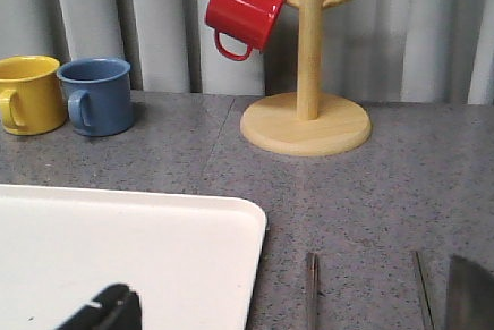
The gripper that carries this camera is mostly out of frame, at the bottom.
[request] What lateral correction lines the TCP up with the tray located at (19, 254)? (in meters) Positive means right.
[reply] -0.210
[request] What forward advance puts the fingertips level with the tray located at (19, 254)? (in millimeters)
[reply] 281
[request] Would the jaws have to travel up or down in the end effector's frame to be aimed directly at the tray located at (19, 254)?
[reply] down
